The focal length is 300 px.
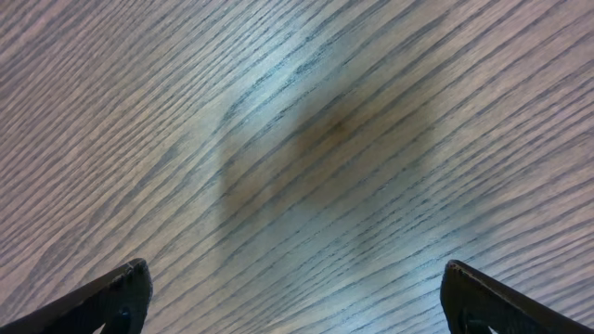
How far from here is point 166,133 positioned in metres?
0.164

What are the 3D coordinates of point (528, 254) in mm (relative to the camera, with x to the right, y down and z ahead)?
(124, 47, 158)

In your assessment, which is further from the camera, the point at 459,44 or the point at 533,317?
the point at 459,44

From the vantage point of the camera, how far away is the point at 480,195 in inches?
6.05

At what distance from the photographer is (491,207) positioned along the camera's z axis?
15.4 centimetres

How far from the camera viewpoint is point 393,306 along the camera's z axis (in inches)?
6.81

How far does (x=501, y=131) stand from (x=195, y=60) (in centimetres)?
15.6

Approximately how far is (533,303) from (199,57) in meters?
0.159

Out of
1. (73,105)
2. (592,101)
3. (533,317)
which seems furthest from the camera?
(73,105)

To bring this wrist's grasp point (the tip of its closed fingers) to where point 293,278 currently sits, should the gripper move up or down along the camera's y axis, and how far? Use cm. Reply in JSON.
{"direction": "down", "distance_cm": 3.1}

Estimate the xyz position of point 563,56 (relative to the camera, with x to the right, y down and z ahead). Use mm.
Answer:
(122, -50, 136)

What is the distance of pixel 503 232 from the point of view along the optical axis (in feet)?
0.514

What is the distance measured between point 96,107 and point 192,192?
0.070 m

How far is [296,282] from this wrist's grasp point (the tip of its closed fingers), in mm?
88

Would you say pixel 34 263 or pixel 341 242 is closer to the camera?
pixel 341 242

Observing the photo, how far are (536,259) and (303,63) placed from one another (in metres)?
0.160

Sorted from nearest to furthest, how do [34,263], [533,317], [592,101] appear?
[533,317]
[592,101]
[34,263]

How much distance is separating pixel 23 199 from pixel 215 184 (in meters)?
0.124

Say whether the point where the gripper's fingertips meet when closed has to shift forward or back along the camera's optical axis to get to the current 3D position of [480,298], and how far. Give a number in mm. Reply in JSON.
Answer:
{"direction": "back", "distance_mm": 19}

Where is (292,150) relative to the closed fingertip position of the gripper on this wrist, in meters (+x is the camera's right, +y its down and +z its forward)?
(-0.001, -0.043, 0.064)

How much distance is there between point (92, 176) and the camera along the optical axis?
0.175 meters

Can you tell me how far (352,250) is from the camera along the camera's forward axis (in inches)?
6.60

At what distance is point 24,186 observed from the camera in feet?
0.594

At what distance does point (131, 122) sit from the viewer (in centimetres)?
16.5

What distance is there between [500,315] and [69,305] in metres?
0.096

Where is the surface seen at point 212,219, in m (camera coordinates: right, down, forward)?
(-0.047, 0.031, 0.172)

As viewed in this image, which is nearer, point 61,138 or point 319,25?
point 319,25
